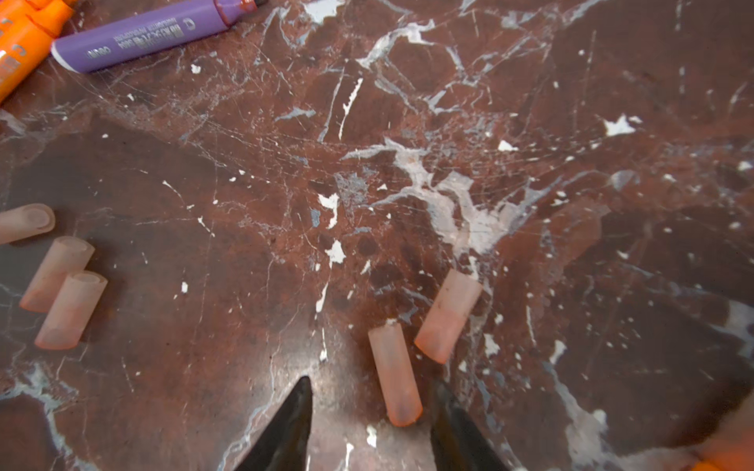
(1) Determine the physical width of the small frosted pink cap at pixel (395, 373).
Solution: 0.6 inches
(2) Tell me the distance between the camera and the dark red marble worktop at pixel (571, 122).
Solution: 4.9 inches
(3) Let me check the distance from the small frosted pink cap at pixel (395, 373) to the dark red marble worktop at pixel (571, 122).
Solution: 5.3 inches
